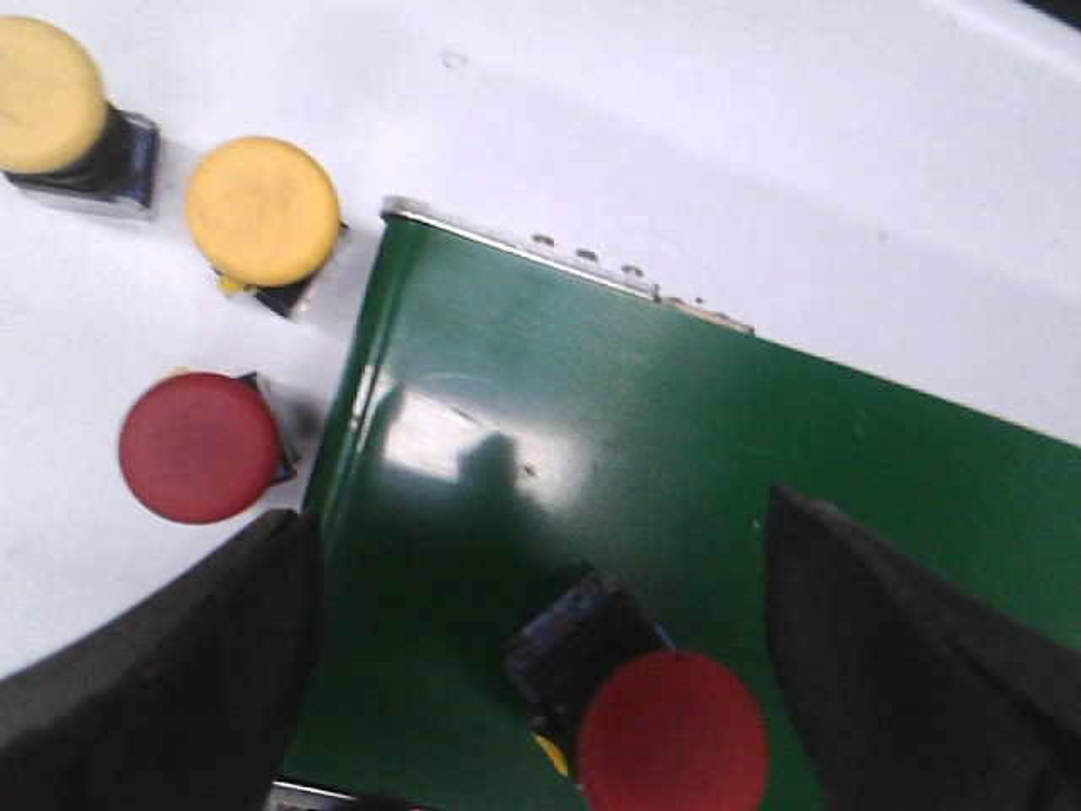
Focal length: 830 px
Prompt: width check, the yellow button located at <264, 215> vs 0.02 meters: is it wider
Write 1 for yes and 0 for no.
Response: 1

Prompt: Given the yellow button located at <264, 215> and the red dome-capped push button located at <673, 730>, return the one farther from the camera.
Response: The yellow button.

